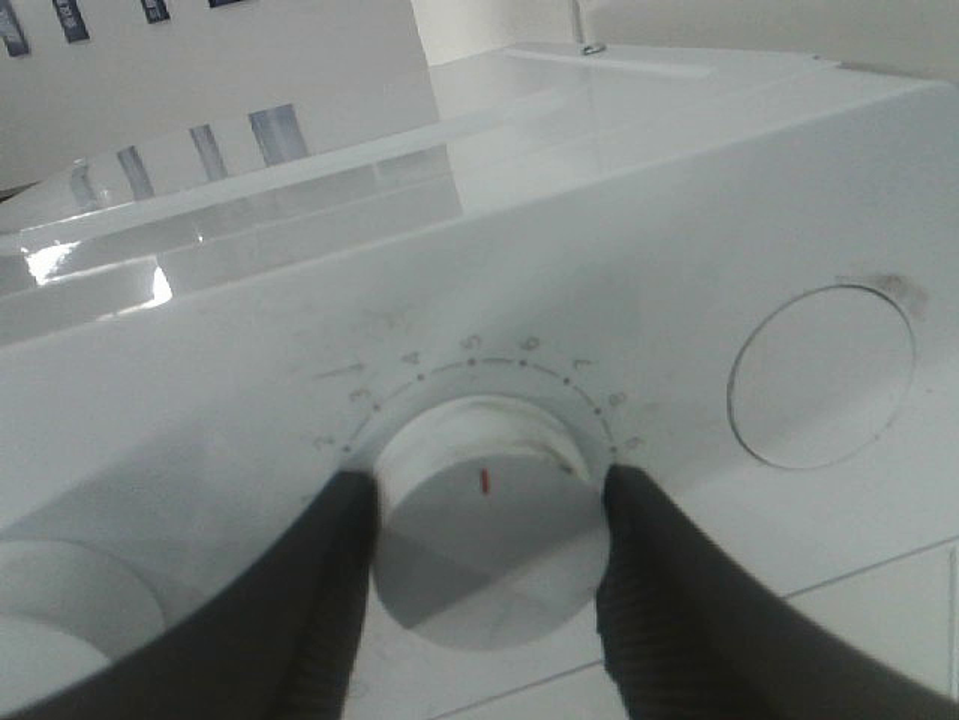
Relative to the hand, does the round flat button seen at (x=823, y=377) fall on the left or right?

right

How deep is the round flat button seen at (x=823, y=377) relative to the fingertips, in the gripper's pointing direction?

1.8 cm

